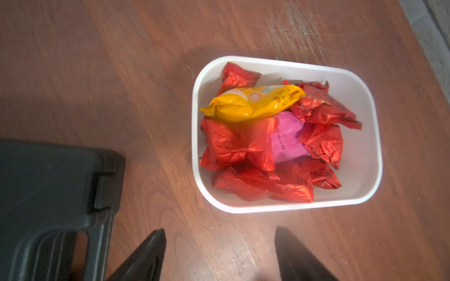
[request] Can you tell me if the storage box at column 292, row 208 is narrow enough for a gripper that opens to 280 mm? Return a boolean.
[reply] true
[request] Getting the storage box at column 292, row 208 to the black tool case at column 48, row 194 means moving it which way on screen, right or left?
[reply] left
